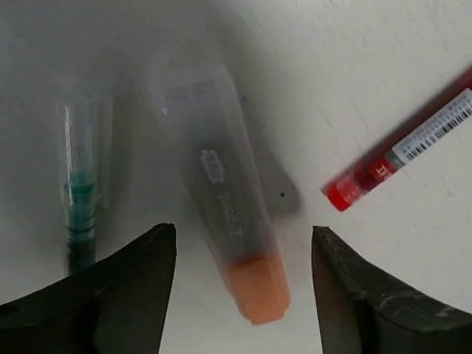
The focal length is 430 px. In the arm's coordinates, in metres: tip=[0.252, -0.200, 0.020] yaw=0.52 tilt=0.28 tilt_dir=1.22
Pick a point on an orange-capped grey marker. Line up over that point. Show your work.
Orange-capped grey marker: pixel (230, 215)
Where the gripper would land: (241, 234)
Offset right in the picture ≈ -0.003 m
Offset up in the picture ≈ 0.009 m
Picture right, in the arm's axes = (cos(yaw), sin(yaw)) = (cos(0.52), sin(0.52)) = (0.868, 0.497)
Picture up, in the arm's axes = (-sin(yaw), cos(yaw)) = (-0.497, 0.868)
Move = offset right × picture right + offset up × picture up = -0.003 × (0.868, 0.497) + 0.009 × (-0.497, 0.868) = (-0.007, 0.006) m
New position = tip + move = (0.252, -0.200) + (-0.007, 0.006) = (0.245, -0.194) m
Distance to move = √((-0.007)² + 0.006²) = 0.009 m
Lined up already (within 0.02 m)? 0.009 < 0.02, so yes
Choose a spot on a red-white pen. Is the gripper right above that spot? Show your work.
Red-white pen: pixel (466, 109)
Where the gripper would land: (241, 234)
Offset right in the picture ≈ 0.074 m
Offset up in the picture ≈ 0.041 m
Picture right, in the arm's axes = (cos(yaw), sin(yaw)) = (cos(0.52), sin(0.52)) = (0.868, 0.497)
Picture up, in the arm's axes = (-sin(yaw), cos(yaw)) = (-0.497, 0.868)
Move = offset right × picture right + offset up × picture up = 0.074 × (0.868, 0.497) + 0.041 × (-0.497, 0.868) = (0.044, 0.072) m
New position = tip + move = (0.252, -0.200) + (0.044, 0.072) = (0.296, -0.128) m
Distance to move = √(0.044² + 0.072²) = 0.084 m
Lined up (within 0.02 m)? 0.084 ≥ 0.02, so no
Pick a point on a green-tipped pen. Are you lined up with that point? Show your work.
Green-tipped pen: pixel (81, 188)
Where the gripper would land: (241, 234)
Offset right in the picture ≈ -0.049 m
Offset up in the picture ≈ 0.023 m
Picture right, in the arm's axes = (cos(yaw), sin(yaw)) = (cos(0.52), sin(0.52)) = (0.868, 0.497)
Picture up, in the arm's axes = (-sin(yaw), cos(yaw)) = (-0.497, 0.868)
Move = offset right × picture right + offset up × picture up = -0.049 × (0.868, 0.497) + 0.023 × (-0.497, 0.868) = (-0.054, -0.004) m
New position = tip + move = (0.252, -0.200) + (-0.054, -0.004) = (0.198, -0.204) m
Distance to move = √((-0.054)² + (-0.004)²) = 0.054 m
Lined up (within 0.02 m)? 0.054 ≥ 0.02, so no
